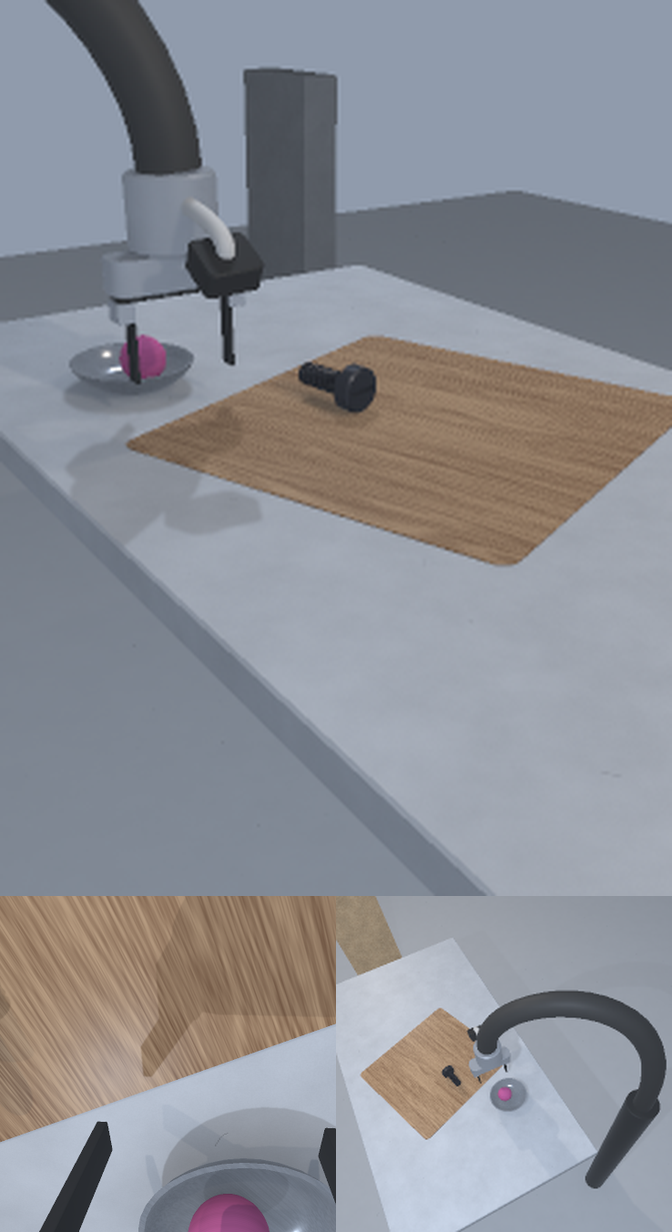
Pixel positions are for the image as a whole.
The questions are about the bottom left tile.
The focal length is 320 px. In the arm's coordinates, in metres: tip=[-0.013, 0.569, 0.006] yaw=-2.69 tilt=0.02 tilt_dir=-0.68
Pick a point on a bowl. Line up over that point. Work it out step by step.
Bowl: pixel (285, 1208)
Where the gripper would land: (215, 1095)
Error right in the picture: about 0.039 m
Error up in the picture: about -0.068 m
Picture right, in the arm's axes = (cos(yaw), sin(yaw)) = (cos(-2.69), sin(-2.69)) = (-0.900, -0.436)
Picture up, in the arm's axes = (-sin(yaw), cos(yaw)) = (0.436, -0.900)
Move = error right * picture right + error up * picture up = 0.039 * (-0.900, -0.436) + (-0.068) * (0.436, -0.900) = (-0.065, 0.044) m
Target = tip + move = (-0.013, 0.569) + (-0.065, 0.044) = (-0.078, 0.613) m
Distance to move = sqrt((-0.065)^2 + 0.044^2) = 0.078 m
Lined up to begin with (within 0.02 m)? 0.078 >= 0.02, so no
